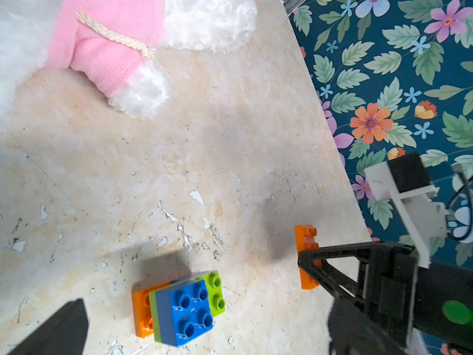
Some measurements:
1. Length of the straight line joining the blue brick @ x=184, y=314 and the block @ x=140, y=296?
Around 4.9 centimetres.
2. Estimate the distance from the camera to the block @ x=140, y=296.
Around 20.9 centimetres.
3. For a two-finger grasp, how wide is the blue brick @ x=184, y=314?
Around 3.7 centimetres.
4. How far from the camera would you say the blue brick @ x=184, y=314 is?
Around 17.8 centimetres.
